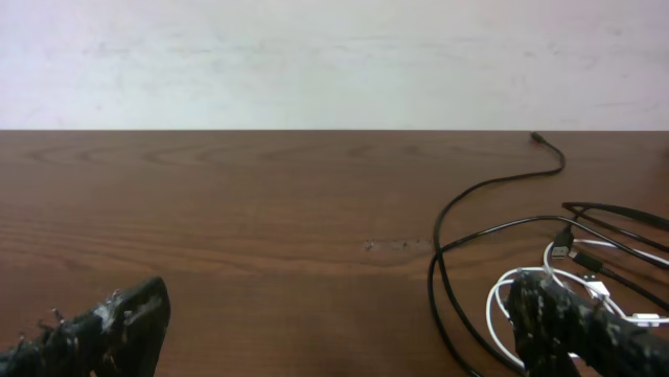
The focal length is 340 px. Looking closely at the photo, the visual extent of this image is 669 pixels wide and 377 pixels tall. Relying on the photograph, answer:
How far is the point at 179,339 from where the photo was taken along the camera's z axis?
26.7cm

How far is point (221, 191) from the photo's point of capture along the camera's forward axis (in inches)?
17.72

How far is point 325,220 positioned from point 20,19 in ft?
1.985

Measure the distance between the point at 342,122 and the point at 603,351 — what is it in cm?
56.6

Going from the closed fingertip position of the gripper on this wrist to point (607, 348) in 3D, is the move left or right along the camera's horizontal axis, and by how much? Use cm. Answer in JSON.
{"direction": "right", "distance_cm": 5.1}

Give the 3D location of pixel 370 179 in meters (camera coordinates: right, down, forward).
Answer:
(0.054, -0.010, 0.470)

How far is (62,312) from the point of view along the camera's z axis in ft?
0.951

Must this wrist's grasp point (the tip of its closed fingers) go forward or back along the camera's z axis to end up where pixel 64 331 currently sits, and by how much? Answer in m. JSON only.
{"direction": "back", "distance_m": 0.030}

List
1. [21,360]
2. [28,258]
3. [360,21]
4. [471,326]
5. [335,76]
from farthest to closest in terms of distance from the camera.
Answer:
1. [335,76]
2. [360,21]
3. [28,258]
4. [471,326]
5. [21,360]

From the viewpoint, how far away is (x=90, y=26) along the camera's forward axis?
0.545m

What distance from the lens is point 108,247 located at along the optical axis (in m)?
0.359

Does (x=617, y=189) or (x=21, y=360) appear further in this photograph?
(x=617, y=189)

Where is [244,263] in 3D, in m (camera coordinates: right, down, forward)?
(-0.087, 0.076, 0.337)

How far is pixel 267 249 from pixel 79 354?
293 mm

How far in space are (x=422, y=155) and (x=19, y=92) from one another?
2.371 ft

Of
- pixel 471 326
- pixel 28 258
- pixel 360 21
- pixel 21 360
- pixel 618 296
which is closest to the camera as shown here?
pixel 21 360

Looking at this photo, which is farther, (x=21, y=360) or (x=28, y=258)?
(x=28, y=258)

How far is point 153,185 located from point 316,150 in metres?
0.243

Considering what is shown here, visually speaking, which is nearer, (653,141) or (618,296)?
(618,296)

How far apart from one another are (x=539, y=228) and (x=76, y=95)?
2.492 ft

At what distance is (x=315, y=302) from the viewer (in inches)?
11.66

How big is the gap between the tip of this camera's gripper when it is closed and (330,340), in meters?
0.190

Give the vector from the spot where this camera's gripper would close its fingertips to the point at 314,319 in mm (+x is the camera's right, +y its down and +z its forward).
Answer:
(-14, 75, 186)

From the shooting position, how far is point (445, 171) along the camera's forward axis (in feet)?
1.586

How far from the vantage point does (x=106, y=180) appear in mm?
480

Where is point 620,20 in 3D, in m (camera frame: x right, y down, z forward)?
(0.438, -0.252, 0.510)

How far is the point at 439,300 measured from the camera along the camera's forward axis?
29.5cm
